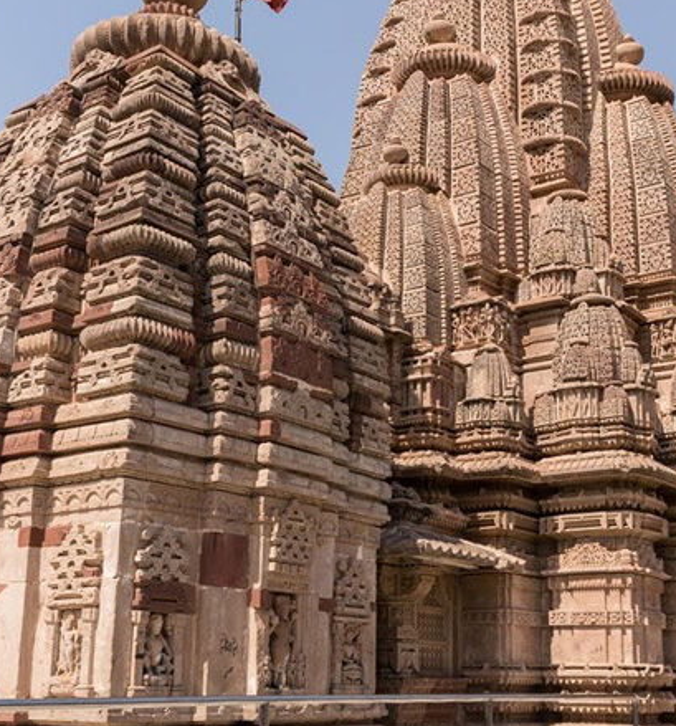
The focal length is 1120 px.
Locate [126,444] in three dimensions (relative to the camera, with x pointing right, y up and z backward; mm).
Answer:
(-1641, -628, -8735)

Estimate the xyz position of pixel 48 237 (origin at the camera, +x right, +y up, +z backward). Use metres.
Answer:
(-2.56, 1.11, -9.95)

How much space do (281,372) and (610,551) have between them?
6305 millimetres

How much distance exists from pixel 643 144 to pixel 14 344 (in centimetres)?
1269

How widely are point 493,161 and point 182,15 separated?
7.67m

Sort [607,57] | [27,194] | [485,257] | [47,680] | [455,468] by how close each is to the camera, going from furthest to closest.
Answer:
1. [607,57]
2. [485,257]
3. [455,468]
4. [27,194]
5. [47,680]

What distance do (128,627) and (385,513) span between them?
3416 mm

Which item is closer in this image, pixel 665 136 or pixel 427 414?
pixel 427 414

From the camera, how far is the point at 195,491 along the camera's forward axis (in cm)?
926

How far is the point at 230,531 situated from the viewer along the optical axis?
9324 millimetres

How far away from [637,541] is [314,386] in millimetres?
5969

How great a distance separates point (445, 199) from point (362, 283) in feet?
20.9

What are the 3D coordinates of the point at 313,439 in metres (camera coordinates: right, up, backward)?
(-0.22, -0.68, -10.06)

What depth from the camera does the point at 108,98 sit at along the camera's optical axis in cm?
1100

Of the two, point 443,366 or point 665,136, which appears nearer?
point 443,366

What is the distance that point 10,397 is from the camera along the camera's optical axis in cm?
961

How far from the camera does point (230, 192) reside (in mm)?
10398

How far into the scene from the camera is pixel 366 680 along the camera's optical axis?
10.3 m

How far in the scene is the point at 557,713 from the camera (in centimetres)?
1407

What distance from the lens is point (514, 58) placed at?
20.3 m

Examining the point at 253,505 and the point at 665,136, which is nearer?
the point at 253,505

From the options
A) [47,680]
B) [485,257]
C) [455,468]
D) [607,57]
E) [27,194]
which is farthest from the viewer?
[607,57]

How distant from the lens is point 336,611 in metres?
10.1
